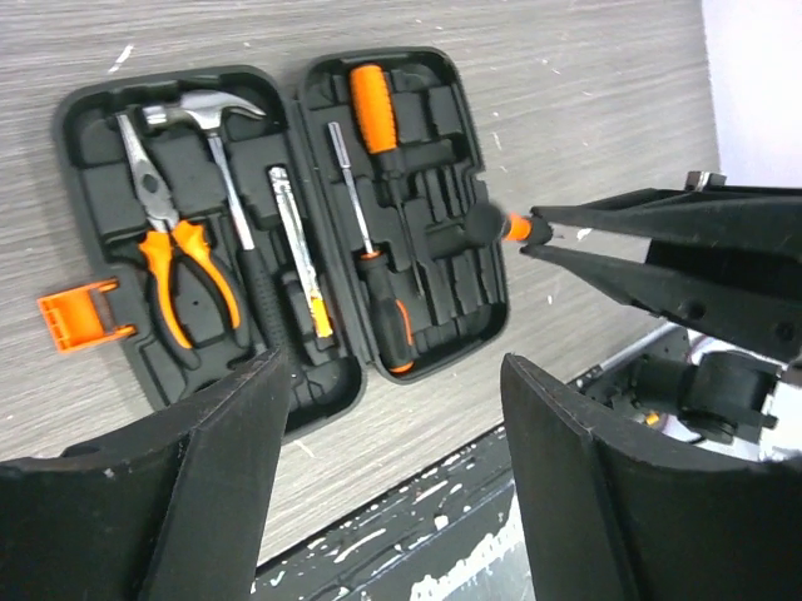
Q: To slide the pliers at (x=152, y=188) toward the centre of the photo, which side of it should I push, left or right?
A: left
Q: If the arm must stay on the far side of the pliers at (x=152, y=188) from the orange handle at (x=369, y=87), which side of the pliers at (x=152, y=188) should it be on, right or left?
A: left
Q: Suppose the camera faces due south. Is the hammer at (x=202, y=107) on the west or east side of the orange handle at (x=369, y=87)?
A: east
